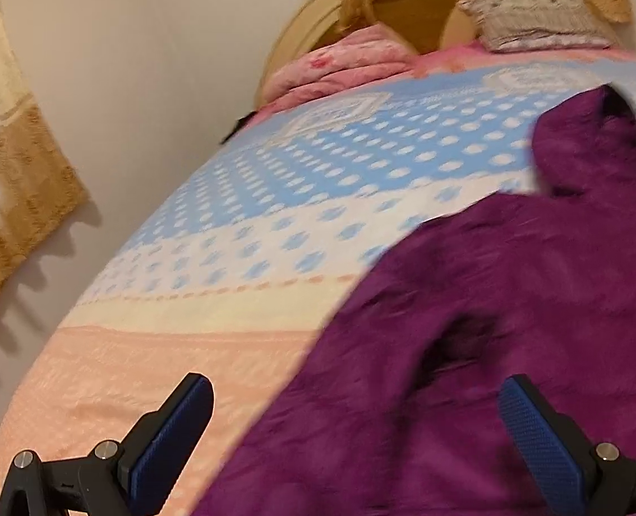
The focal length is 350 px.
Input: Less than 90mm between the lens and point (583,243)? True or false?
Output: false
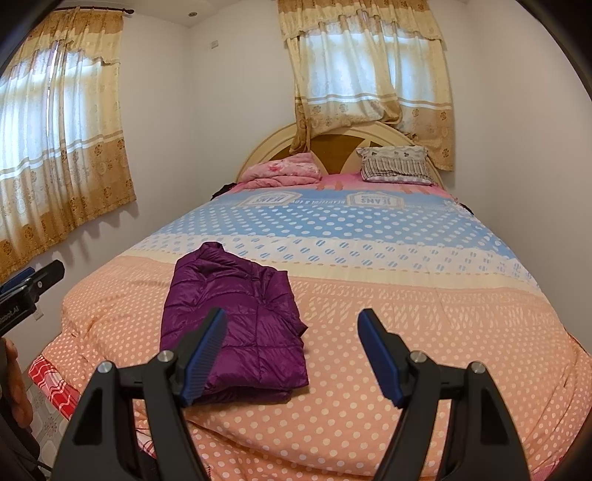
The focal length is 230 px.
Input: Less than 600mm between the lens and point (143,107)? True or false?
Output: false
